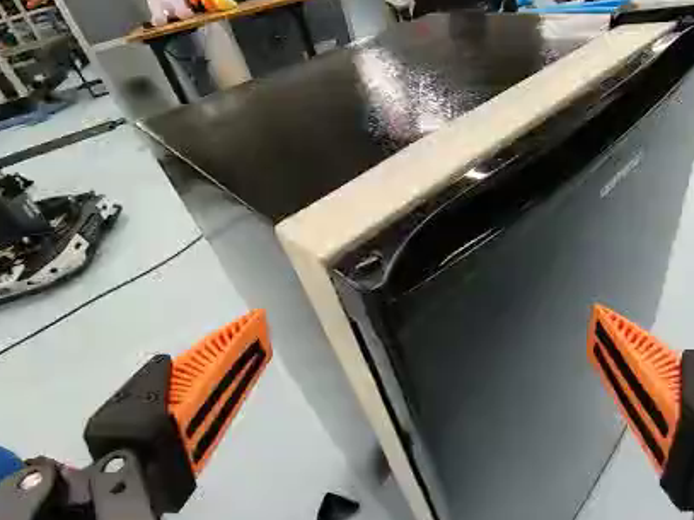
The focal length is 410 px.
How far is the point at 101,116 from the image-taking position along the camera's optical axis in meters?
4.016

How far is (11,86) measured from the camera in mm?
4411

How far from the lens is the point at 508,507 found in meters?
0.409

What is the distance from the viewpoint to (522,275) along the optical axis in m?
0.238

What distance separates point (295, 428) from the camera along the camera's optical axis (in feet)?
3.341

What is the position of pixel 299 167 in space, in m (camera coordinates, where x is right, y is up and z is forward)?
(-0.030, 0.062, 0.276)

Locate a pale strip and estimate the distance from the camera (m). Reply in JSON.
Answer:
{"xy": [444, 154], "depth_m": 0.233}

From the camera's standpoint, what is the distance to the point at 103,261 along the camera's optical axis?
6.264 feet

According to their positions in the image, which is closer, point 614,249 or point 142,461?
point 142,461

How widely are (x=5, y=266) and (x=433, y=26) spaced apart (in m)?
1.943

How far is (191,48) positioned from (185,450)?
3.275 metres

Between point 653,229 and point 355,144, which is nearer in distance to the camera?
point 355,144

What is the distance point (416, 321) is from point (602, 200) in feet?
0.606

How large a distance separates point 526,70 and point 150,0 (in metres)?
2.682

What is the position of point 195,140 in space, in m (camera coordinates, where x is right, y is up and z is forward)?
(-0.126, 0.103, 0.371)

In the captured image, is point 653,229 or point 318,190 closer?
point 318,190

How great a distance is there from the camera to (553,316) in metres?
0.295

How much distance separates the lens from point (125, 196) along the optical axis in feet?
7.900

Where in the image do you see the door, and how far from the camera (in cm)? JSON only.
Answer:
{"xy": [555, 290], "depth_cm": 27.9}
